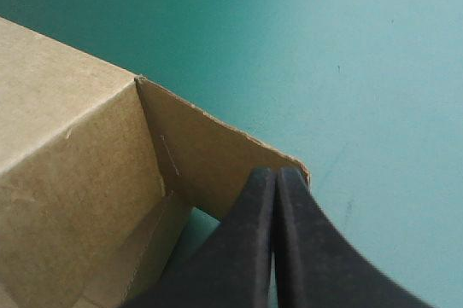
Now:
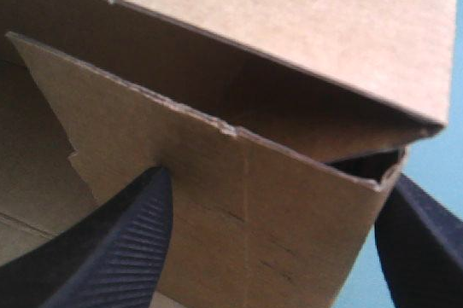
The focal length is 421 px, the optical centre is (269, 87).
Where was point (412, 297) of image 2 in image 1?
on the gripper
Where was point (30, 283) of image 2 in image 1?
on the gripper
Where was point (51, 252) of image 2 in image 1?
on the gripper
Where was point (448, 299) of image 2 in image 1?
on the gripper
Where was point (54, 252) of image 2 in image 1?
on the gripper
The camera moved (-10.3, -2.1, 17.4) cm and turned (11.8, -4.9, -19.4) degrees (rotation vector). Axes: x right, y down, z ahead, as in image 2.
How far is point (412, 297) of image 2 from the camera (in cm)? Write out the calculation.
Match in image 1: it moves with the camera, so can't triangulate
Depth ≈ 9.6 cm
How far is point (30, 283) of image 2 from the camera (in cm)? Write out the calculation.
Match in image 1: it moves with the camera, so can't triangulate
Depth ≈ 6.5 cm
